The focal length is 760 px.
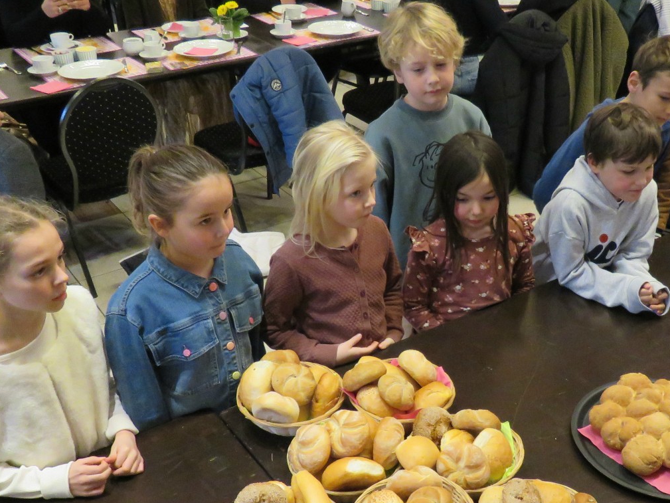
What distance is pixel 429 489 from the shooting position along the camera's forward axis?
45.9 inches

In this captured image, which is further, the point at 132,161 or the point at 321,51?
the point at 321,51

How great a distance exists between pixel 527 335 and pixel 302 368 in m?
0.57

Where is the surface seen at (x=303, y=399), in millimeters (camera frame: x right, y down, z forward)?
(-58, 283, 1448)

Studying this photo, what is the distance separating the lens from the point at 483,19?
389 cm

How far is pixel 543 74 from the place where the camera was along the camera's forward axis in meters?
3.82

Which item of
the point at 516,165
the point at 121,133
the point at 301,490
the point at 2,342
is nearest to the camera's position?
the point at 301,490

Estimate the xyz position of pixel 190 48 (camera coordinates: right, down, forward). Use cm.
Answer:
(-68, -95, 393)

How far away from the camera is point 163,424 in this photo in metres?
1.54

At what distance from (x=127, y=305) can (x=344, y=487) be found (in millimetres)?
653

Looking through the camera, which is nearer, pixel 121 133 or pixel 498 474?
pixel 498 474

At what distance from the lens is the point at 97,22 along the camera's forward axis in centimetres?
445

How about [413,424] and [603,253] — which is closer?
[413,424]

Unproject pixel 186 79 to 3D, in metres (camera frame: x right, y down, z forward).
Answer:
(-0.73, -0.85, 4.10)

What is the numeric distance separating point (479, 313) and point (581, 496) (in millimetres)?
715

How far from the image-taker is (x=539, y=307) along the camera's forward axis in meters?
1.85

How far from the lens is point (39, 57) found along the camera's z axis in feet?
12.3

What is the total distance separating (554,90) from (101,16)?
8.05 ft

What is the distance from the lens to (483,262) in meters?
2.05

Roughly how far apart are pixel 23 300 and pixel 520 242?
1248 millimetres

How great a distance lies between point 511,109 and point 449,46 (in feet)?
4.87

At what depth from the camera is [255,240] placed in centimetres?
265

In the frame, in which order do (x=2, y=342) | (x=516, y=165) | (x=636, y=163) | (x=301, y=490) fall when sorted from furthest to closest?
(x=516, y=165)
(x=636, y=163)
(x=2, y=342)
(x=301, y=490)
